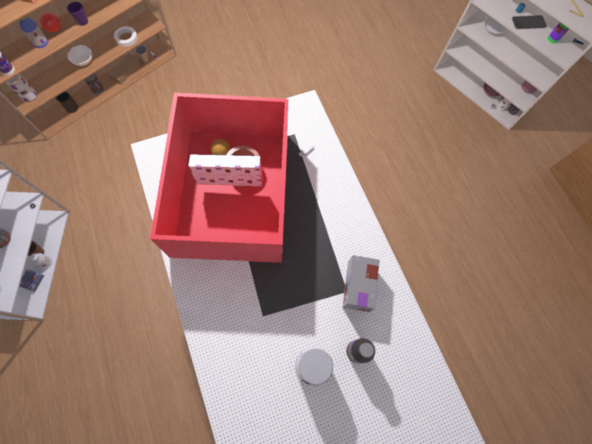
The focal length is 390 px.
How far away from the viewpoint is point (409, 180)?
2102 mm

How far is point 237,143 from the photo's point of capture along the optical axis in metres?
1.168

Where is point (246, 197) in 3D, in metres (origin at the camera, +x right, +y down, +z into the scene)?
(-0.140, -0.068, 1.110)

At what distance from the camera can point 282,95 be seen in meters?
2.255

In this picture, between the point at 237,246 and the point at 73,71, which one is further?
the point at 73,71

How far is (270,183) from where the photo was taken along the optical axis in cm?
112.9

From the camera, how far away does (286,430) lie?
0.917m

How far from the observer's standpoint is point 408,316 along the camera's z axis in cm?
101.9

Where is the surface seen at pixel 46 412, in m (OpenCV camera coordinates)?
(-1.057, 0.806, 1.655)

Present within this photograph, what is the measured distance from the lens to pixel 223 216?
3.569 ft

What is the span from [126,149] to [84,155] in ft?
0.715

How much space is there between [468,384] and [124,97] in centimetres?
230.1

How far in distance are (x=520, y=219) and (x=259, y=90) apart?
62.65 inches

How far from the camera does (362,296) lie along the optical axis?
0.959 metres

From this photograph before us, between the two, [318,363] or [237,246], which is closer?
[318,363]

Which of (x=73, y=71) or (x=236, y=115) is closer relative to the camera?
(x=236, y=115)

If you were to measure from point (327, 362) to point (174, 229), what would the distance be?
1.717 feet
